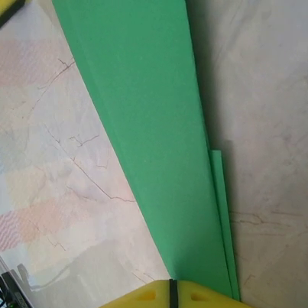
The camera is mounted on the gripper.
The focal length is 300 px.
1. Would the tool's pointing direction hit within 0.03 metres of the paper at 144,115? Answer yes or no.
No
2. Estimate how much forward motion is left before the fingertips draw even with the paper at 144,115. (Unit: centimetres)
Approximately 0.9 centimetres.
